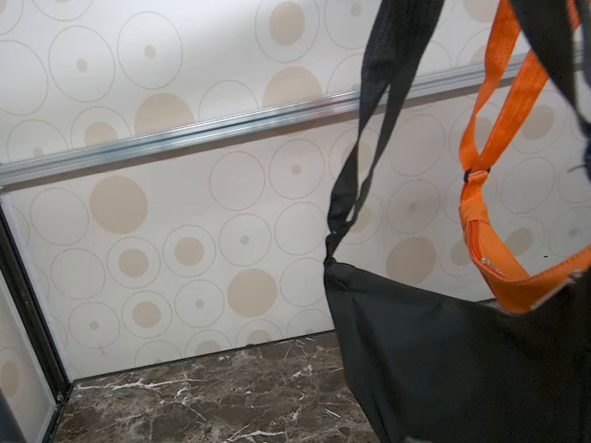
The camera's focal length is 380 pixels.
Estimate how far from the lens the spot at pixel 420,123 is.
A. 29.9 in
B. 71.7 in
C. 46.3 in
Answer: A
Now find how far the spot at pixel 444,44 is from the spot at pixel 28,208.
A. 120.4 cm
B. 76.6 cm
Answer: B
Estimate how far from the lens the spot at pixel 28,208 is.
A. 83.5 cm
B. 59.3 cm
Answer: B
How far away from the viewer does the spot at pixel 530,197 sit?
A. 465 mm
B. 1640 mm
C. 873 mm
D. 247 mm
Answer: C
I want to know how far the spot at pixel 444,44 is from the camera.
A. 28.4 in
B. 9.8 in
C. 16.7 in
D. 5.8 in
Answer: A
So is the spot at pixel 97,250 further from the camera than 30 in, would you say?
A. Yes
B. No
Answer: B
